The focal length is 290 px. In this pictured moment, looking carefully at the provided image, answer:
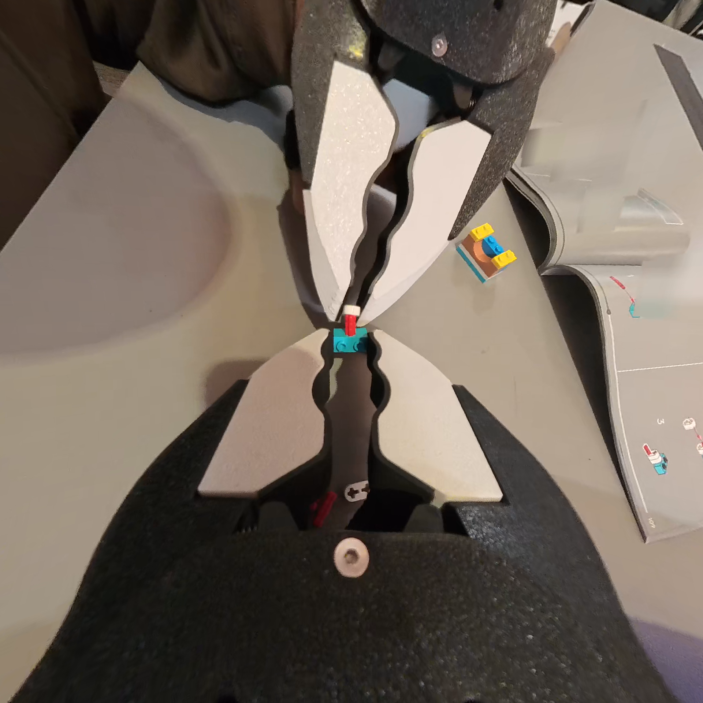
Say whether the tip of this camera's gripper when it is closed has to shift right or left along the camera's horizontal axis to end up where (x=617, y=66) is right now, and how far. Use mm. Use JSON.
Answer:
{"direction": "right", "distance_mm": 346}

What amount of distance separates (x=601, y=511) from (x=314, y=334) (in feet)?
0.631

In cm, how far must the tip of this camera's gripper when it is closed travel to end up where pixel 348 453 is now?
6.1

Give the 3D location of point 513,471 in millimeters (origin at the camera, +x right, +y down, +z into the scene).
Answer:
(38, 28, 69)

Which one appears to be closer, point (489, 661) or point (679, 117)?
point (489, 661)

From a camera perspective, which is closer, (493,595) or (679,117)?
(493,595)

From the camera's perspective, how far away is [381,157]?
0.113m

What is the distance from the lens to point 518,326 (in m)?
0.203

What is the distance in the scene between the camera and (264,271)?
178 millimetres

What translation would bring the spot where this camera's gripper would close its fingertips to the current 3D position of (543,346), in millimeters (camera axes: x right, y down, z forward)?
(131, 5, 57)

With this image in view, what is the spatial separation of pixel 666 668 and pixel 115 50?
0.500 meters

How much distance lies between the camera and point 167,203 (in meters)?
0.179

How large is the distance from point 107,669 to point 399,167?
15.8 cm

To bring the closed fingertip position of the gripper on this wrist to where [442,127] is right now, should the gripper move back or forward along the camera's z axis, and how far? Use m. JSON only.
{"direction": "back", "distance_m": 0.032}

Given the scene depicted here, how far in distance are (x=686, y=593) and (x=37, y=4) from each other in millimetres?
464

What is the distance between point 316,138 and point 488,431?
0.376ft

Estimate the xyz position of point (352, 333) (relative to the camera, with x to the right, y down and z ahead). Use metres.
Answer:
(0.001, -0.009, 0.137)

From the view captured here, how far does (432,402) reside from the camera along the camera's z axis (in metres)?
0.089

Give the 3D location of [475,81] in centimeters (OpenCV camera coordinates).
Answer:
(4.4, -9.6, 10.5)

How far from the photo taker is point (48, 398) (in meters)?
0.133

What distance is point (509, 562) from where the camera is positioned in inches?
1.97

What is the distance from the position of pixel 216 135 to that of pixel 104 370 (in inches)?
6.85

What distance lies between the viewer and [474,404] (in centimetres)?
8.9

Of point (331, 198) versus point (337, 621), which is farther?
point (331, 198)

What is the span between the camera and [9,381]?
0.132 metres

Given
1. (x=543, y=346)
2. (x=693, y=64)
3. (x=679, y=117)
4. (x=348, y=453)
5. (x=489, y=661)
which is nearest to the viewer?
(x=489, y=661)

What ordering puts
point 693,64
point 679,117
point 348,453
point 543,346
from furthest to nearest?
1. point 693,64
2. point 679,117
3. point 543,346
4. point 348,453
